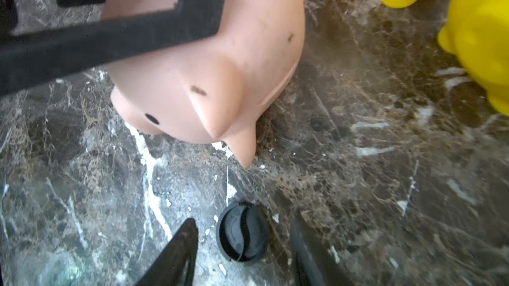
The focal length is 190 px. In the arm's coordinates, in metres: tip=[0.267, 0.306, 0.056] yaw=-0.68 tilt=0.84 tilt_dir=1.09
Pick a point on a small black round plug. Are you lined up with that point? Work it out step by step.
Small black round plug: pixel (242, 237)
Going straight down, the gripper lands at: (256, 219)
Offset right in the image ≈ -0.010 m
Offset up in the image ≈ -0.011 m
Image right, in the arm's axes = (cos(yaw), sin(yaw)) = (cos(-0.68), sin(-0.68)) = (0.778, -0.629)
Image up, in the arm's axes = (-sin(yaw), cos(yaw)) = (0.629, 0.778)
Move = offset right · image right + offset up · image up = -0.010 · (0.778, -0.629) + (-0.011) · (0.629, 0.778) = (-0.015, -0.002) m
Target = tip + move = (0.267, 0.306) + (-0.015, -0.002) = (0.252, 0.304) m
Length of the move = √((-0.015)² + (-0.002)²) = 0.015 m
Lined up (within 0.02 m)? 0.015 < 0.02, so yes
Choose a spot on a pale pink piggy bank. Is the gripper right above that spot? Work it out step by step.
Pale pink piggy bank: pixel (207, 67)
Going straight down, the gripper lands at: (256, 219)
Offset right in the image ≈ -0.005 m
Offset up in the image ≈ 0.057 m
Image right, in the arm's axes = (cos(yaw), sin(yaw)) = (cos(-0.68), sin(-0.68)) = (0.778, -0.629)
Image up, in the arm's axes = (-sin(yaw), cos(yaw)) = (0.629, 0.778)
Move = offset right · image right + offset up · image up = -0.005 · (0.778, -0.629) + 0.057 · (0.629, 0.778) = (0.032, 0.047) m
Target = tip + move = (0.267, 0.306) + (0.032, 0.047) = (0.299, 0.353) m
Length of the move = √(0.032² + 0.047²) = 0.057 m
Lined up (within 0.02 m)? 0.057 ≥ 0.02, so no
